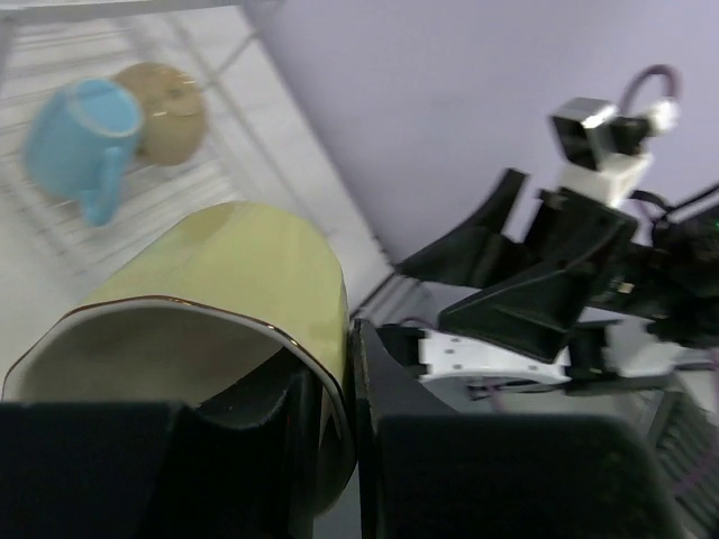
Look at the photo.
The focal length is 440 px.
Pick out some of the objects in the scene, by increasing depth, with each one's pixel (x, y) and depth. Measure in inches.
- light blue mug: [80, 146], 14.4 in
- brown mug: [174, 107], 18.5 in
- white dish rack: [53, 45], 19.7 in

